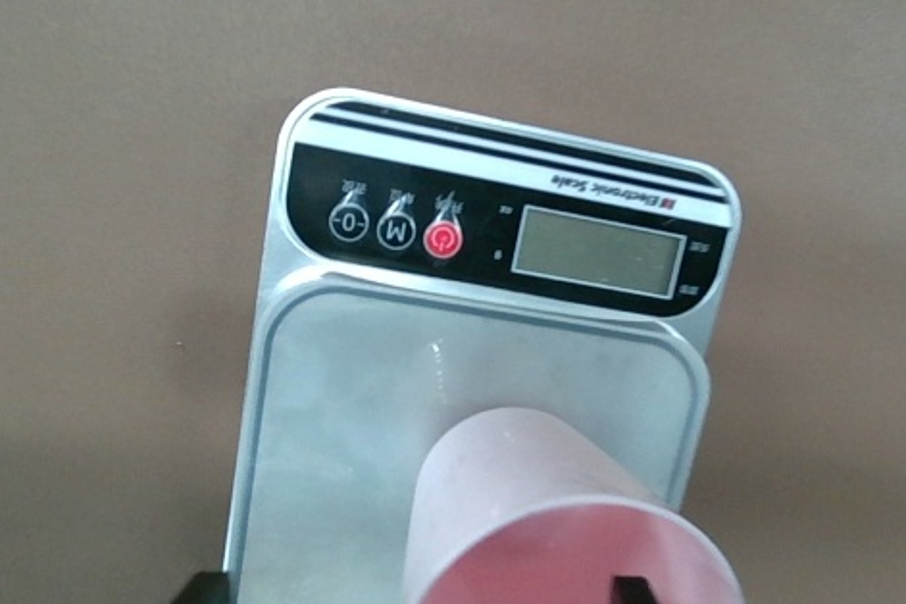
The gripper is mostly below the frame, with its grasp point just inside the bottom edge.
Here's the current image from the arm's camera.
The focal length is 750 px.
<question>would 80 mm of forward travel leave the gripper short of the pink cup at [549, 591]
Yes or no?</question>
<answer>no</answer>
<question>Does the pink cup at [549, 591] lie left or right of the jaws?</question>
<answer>right</answer>
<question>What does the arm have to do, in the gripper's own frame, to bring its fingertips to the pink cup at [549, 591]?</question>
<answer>right by 34 mm, down by 25 mm and forward by 59 mm</answer>
